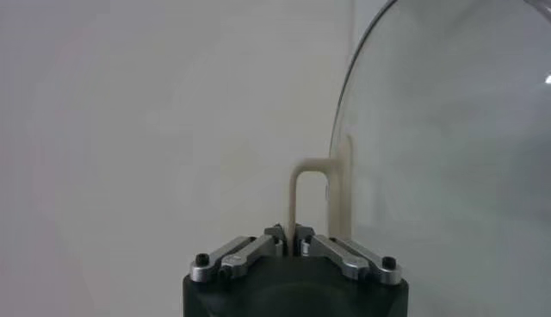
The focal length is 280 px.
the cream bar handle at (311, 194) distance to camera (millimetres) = 559
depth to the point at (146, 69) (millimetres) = 530
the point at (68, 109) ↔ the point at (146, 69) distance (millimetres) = 168
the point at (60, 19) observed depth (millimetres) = 513
